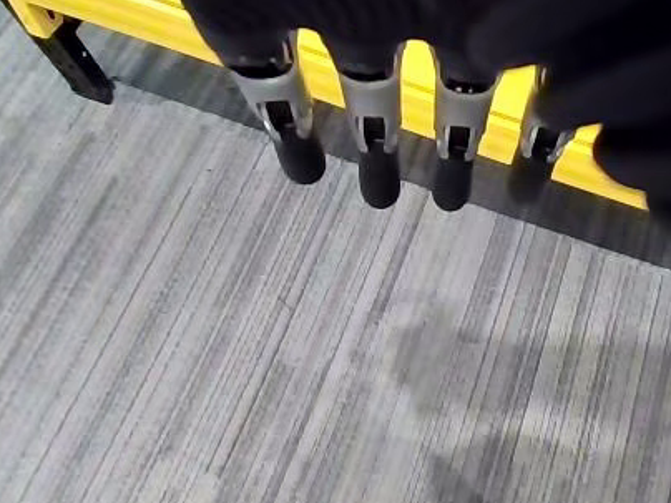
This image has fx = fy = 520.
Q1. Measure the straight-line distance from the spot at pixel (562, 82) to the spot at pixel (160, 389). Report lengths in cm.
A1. Estimated: 63.2 centimetres.

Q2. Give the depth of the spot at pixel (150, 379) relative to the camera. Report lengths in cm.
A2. Roughly 63.2 centimetres from the viewpoint.

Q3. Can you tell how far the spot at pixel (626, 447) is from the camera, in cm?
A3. That's 52.3 centimetres.

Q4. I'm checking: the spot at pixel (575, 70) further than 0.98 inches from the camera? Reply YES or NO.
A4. YES.

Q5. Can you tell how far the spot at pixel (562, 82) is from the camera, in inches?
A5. About 2.5 inches from the camera.

